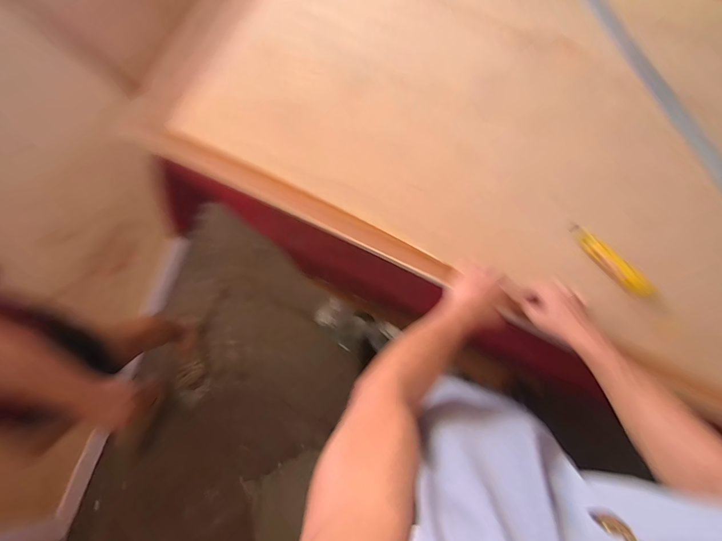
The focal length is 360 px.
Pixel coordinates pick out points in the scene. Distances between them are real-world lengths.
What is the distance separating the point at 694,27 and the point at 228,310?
5.078 feet

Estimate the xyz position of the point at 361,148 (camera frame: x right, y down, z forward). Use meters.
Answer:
(0.001, -0.244, 0.721)

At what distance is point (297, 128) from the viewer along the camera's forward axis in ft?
2.431

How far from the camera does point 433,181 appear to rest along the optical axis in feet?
2.323

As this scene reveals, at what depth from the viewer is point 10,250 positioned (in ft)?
3.622

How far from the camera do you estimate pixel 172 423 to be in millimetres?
1352

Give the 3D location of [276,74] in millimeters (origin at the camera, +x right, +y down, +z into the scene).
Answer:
(-181, -419, 775)

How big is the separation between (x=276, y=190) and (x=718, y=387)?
0.814 meters

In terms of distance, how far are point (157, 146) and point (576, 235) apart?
33.03 inches

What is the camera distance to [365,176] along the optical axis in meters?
0.712

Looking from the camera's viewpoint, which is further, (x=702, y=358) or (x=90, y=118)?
(x=90, y=118)

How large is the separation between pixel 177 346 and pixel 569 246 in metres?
1.346

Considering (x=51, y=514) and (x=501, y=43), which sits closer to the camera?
(x=501, y=43)

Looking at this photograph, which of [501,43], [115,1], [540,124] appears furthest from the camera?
[115,1]

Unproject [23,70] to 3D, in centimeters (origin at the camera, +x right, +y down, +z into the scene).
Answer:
(-101.5, -60.2, 109.1)

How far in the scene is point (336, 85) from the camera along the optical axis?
75.5 centimetres

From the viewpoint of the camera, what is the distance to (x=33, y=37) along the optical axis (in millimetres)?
1085

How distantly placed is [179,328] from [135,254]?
0.326m

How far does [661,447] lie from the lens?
0.419m

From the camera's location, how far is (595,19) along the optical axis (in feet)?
2.426

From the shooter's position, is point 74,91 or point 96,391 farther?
point 74,91

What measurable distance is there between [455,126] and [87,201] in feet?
4.148

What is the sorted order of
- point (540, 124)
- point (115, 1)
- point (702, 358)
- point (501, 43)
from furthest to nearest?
point (115, 1) > point (501, 43) > point (540, 124) > point (702, 358)
